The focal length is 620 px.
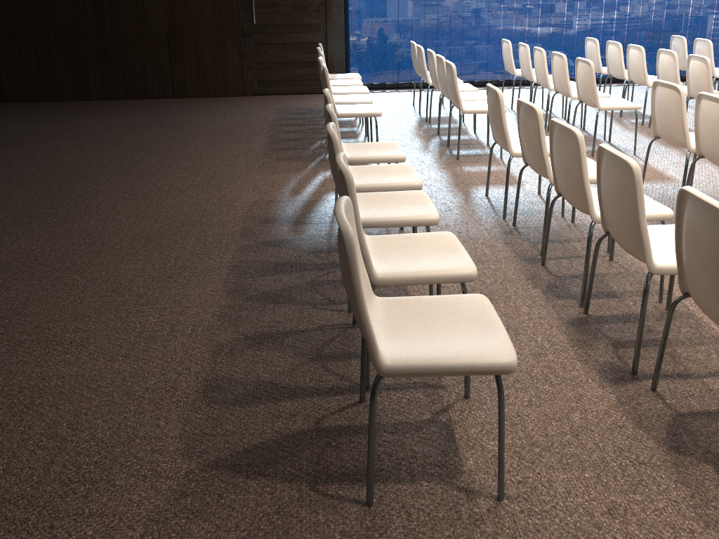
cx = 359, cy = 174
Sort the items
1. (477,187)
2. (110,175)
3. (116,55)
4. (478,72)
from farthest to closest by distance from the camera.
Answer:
(478,72) > (116,55) > (110,175) > (477,187)

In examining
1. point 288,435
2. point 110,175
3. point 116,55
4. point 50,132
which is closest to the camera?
point 288,435

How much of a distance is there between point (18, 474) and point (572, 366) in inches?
83.5

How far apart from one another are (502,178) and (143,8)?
6.38m

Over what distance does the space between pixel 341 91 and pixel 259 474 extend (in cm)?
516

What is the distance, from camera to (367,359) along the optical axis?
96.1 inches

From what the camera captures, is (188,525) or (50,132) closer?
(188,525)

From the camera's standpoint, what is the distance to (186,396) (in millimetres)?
2453

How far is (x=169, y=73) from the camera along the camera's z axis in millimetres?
9373

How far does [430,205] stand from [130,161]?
12.4ft

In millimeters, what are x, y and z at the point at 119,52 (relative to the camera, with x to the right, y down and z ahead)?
(-3601, -1836, 9241)

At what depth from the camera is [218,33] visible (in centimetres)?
926

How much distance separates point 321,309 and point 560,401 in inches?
48.2

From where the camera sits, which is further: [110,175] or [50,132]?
[50,132]

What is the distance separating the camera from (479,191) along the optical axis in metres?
4.88

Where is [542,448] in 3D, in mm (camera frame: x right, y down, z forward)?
(637, 953, 2143)

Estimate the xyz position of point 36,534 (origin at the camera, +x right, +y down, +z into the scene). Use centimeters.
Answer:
(-96, 107, 183)

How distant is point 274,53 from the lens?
9.44m

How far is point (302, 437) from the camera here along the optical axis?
221cm

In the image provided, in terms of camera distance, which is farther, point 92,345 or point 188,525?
point 92,345

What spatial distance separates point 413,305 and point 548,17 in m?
8.63

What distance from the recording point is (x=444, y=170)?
545 cm

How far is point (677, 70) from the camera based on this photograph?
636 centimetres
